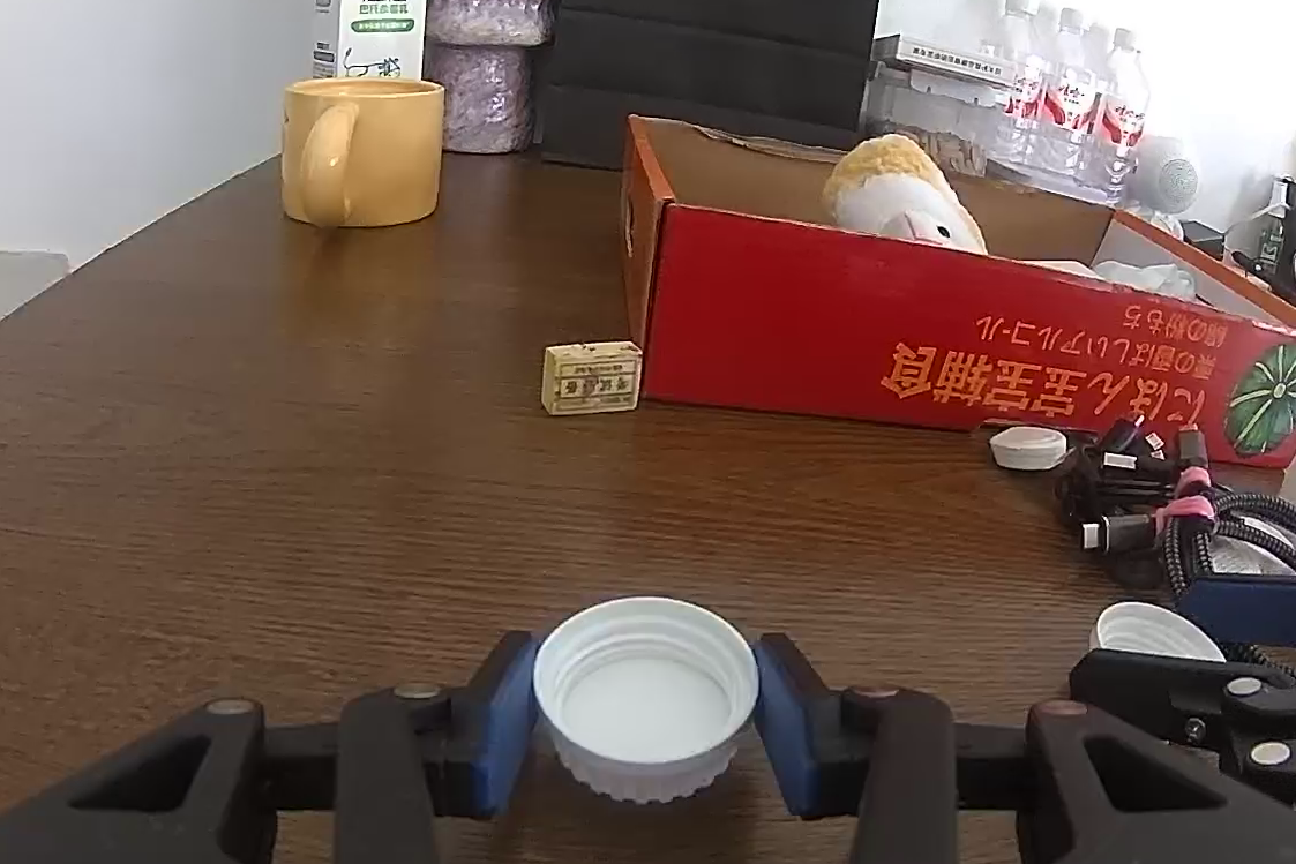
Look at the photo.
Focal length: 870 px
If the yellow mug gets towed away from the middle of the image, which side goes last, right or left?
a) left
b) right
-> b
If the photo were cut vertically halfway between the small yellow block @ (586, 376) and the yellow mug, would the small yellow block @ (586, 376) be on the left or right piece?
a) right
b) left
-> a
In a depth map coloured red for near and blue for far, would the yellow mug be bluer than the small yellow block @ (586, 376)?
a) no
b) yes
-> b
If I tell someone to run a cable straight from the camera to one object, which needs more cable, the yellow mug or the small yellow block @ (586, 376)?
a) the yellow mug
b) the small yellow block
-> a
